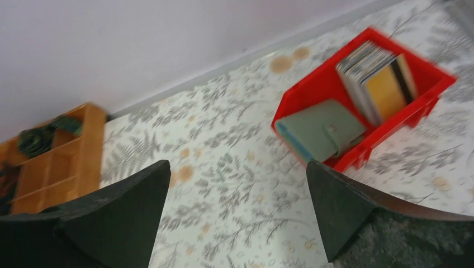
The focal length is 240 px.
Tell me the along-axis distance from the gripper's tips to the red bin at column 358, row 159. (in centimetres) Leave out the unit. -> 7.3
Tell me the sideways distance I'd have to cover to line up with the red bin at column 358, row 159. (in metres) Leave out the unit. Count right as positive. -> 0.134
